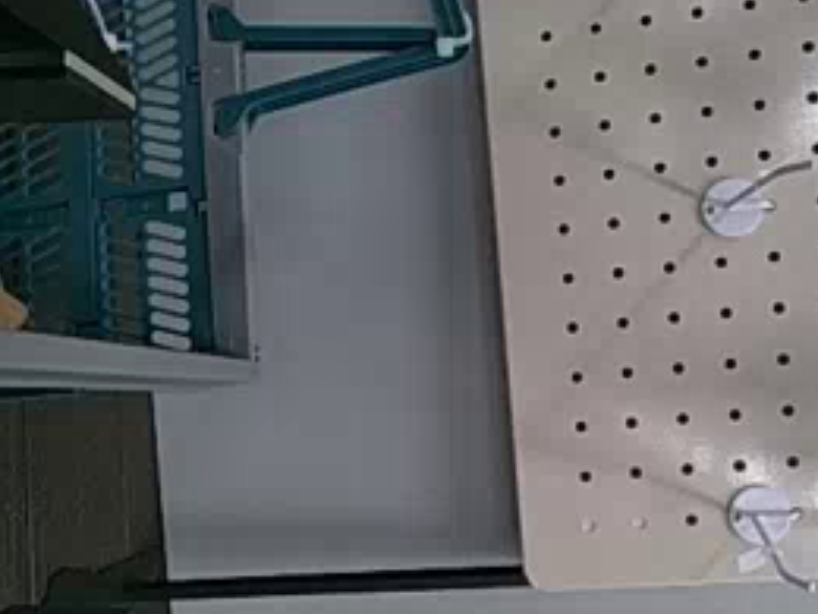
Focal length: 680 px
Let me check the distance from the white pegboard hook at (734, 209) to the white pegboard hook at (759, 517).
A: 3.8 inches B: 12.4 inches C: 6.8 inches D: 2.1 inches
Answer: C
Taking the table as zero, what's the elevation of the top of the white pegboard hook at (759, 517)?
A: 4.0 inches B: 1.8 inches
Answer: B
